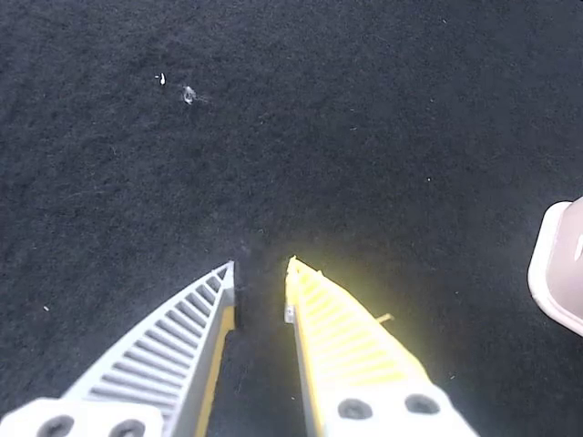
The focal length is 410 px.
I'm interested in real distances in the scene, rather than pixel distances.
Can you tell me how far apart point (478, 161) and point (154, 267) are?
0.589 ft

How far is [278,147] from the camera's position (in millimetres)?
213

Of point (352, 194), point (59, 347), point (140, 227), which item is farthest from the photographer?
point (352, 194)

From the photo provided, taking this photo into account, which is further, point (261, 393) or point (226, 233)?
point (226, 233)

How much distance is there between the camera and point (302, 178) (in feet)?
0.679

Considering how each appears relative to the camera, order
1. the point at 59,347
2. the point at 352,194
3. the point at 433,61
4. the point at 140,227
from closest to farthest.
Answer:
the point at 59,347, the point at 140,227, the point at 352,194, the point at 433,61

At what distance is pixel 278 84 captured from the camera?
0.231 m

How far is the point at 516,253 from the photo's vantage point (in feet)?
0.682

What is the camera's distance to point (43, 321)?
16.0 cm

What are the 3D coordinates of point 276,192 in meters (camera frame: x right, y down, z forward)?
(-0.002, -0.010, 0.201)

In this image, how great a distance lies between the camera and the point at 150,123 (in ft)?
0.676

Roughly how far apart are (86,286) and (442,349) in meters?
0.152

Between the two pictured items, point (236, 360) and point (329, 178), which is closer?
point (236, 360)

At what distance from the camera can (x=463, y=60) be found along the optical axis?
10.44 inches

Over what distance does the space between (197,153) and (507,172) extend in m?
0.169

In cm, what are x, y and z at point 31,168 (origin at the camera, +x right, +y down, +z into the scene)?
(-11.1, -1.9, 18.6)

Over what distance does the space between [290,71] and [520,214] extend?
14.7 centimetres

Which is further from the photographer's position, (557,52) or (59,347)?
(557,52)

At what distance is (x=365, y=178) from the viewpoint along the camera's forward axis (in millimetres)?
213

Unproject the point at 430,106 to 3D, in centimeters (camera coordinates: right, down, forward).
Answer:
(8.7, -6.2, 24.3)

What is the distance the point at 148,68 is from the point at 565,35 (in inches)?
11.50

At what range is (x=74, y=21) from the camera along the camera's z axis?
22.6 centimetres

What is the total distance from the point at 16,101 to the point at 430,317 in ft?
0.716
